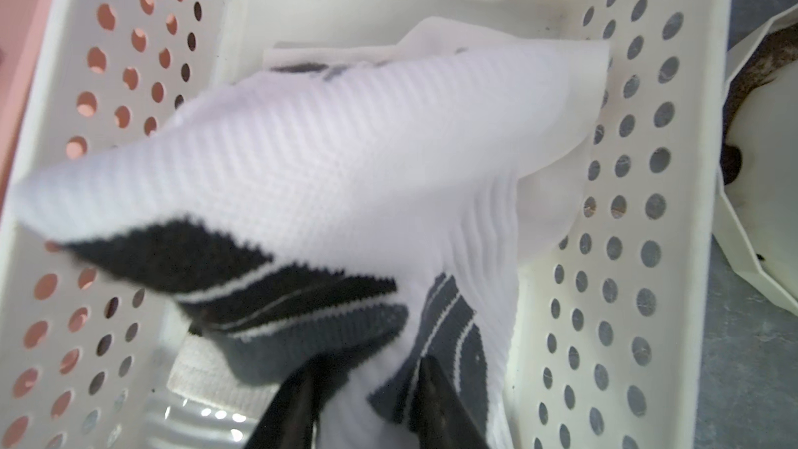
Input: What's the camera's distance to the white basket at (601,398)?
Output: It's roughly 4.9 inches from the lens.
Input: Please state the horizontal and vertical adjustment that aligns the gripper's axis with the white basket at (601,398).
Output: Go 3.4 inches to the right and 1.3 inches down.
